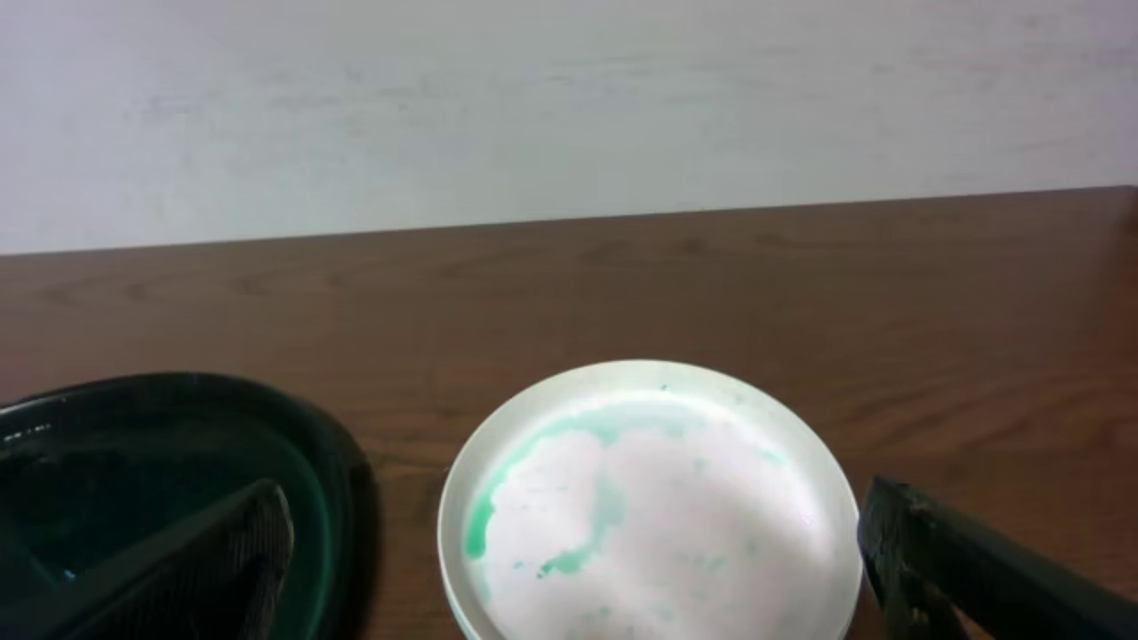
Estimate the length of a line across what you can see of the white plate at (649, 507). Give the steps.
Physical size ≈ 19.3 cm
Edges: (441, 500), (854, 500)
Size in pixels = 854 - 441 = 413 px
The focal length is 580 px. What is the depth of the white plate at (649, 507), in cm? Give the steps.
Distance = focal length · physical size / size in pixels = 580 · 19.3 / 413 = 27.1 cm
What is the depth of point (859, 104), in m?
0.551
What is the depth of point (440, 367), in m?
0.422
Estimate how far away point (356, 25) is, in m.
0.530
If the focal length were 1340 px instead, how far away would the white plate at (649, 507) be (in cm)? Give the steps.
Distance = focal length · physical size / size in pixels = 1340 · 19.3 / 413 = 62.6 cm
